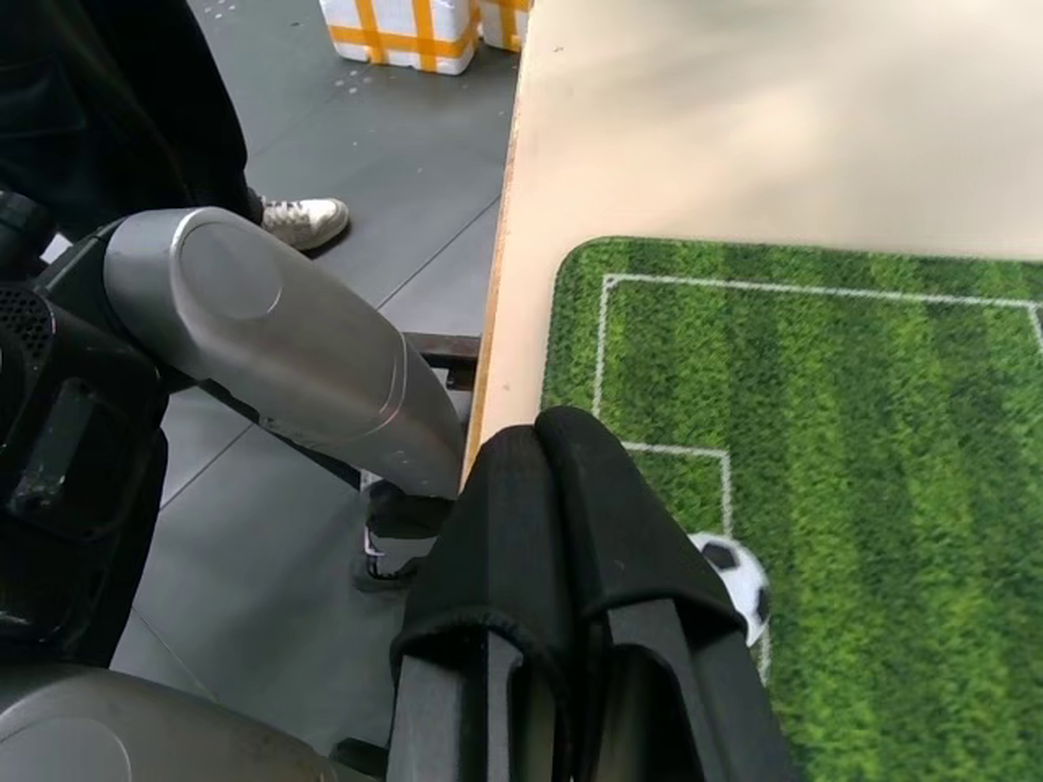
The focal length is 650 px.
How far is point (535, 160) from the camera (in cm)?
19.2
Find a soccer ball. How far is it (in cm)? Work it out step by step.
Location: (729, 557)
Endpoints: (716, 535), (766, 627)
Apparent size = sqrt((766 - 716)^2 + (627 - 535)^2) = 105 px
Actual size ≈ 1.9 cm
Depth = focal length * actual size / apparent size = 650 * 1.9 / 105 = 11.8 cm
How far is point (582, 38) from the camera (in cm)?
21.8
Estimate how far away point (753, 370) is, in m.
0.149
